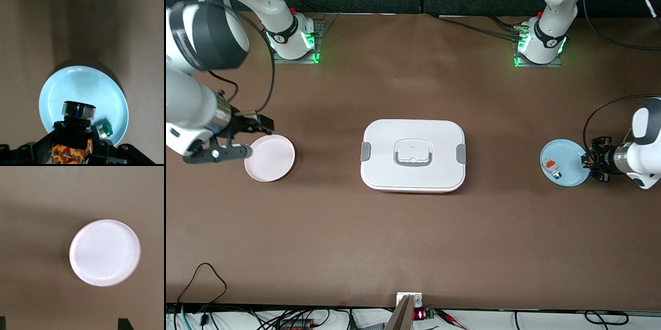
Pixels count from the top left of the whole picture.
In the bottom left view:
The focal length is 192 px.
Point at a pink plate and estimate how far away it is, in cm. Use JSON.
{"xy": [105, 252], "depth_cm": 51.5}
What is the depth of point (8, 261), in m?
0.510
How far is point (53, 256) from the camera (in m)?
0.513
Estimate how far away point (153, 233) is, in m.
0.508
